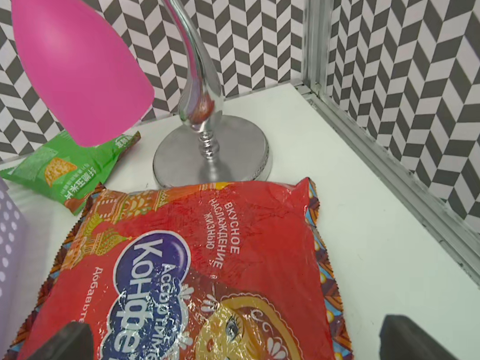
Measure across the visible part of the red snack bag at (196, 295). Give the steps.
Physical size ≈ 24.2 cm
Edge pixels: (39, 295), (339, 295)
Size in the image = 339 - 39 = 300 px
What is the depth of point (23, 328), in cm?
22.9
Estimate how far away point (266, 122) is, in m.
0.432
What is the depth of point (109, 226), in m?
0.269
